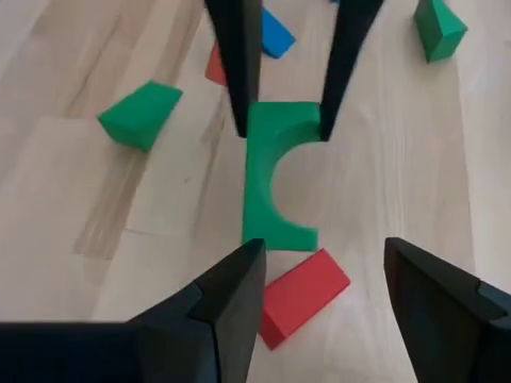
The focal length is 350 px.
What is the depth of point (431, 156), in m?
0.259
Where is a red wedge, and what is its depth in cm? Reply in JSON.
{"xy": [302, 295], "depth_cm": 19.7}
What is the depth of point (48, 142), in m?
0.248
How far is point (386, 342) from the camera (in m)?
0.202
